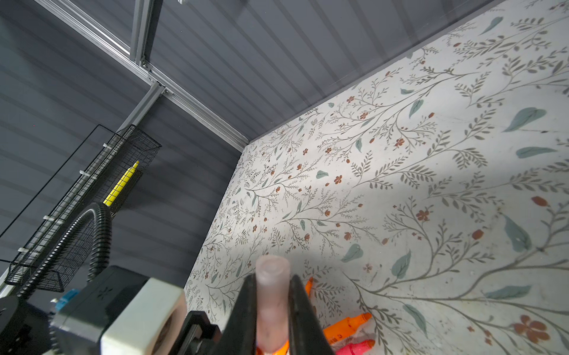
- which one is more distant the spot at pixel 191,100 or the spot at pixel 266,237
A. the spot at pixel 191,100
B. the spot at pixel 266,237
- A. the spot at pixel 191,100
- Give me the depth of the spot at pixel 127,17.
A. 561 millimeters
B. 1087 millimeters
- A. 561 millimeters
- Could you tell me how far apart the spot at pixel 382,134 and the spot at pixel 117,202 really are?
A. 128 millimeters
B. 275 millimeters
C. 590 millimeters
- C. 590 millimeters
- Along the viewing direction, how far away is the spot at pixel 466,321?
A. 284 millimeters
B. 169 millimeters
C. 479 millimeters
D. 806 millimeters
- B. 169 millimeters
